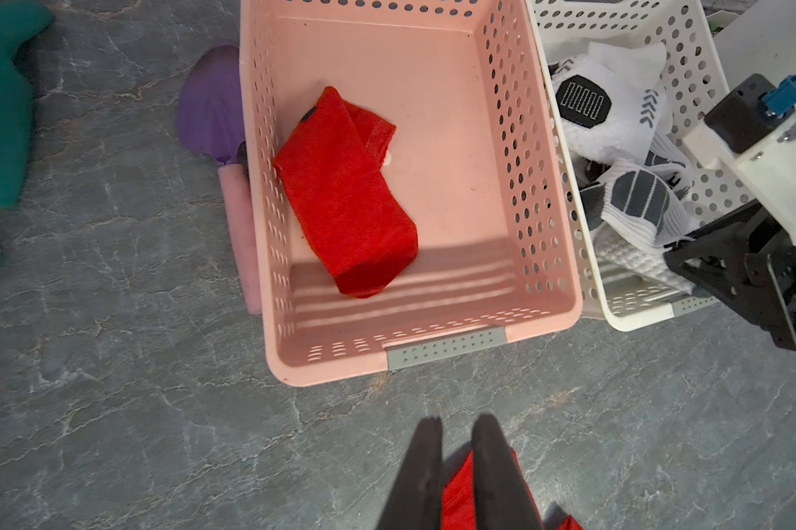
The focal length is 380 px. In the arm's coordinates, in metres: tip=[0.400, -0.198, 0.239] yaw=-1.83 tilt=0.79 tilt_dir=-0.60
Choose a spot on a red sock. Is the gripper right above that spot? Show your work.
Red sock: pixel (358, 229)
Where the gripper would land: (375, 378)
Error right in the picture: about -0.010 m
Error up in the picture: about 0.100 m
Picture right, in the arm's axes = (cos(yaw), sin(yaw)) = (cos(-1.83), sin(-1.83)) = (-0.256, -0.967)
Picture up, in the arm's axes = (-sin(yaw), cos(yaw)) = (0.967, -0.256)
Move = error right * picture right + error up * picture up = -0.010 * (-0.256, -0.967) + 0.100 * (0.967, -0.256) = (0.099, -0.016) m
Goal = tip + move = (0.400, -0.198) + (0.099, -0.016) = (0.499, -0.214) m
Length of the move = sqrt(0.099^2 + (-0.016)^2) = 0.100 m
Lined up (within 0.02 m)? 0.100 >= 0.02, so no
